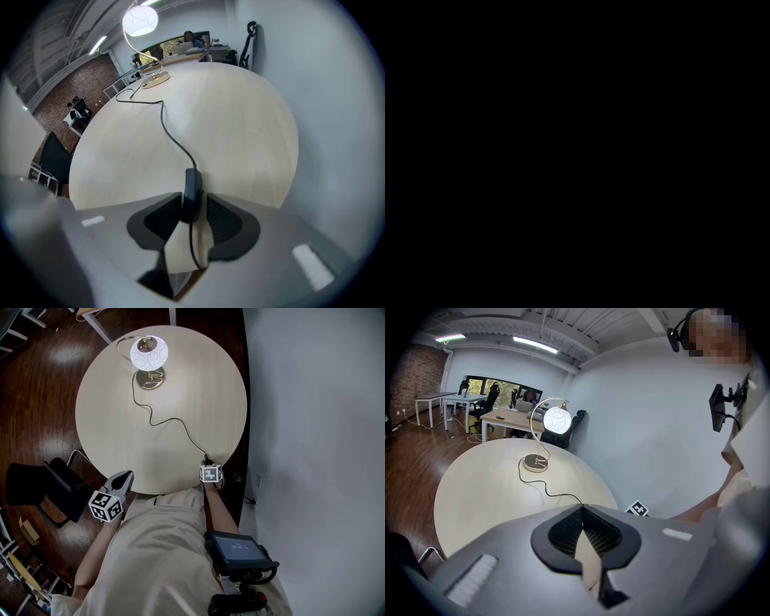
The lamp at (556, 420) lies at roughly 36.6 centimetres from the camera.
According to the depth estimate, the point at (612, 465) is 101.9 centimetres from the camera.
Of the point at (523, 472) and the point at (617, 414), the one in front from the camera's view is the point at (523, 472).
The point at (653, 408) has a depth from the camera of 66.2 centimetres.
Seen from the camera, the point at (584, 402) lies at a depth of 171.9 centimetres.
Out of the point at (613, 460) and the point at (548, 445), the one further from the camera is the point at (613, 460).
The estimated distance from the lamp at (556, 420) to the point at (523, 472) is 31.3 centimetres.
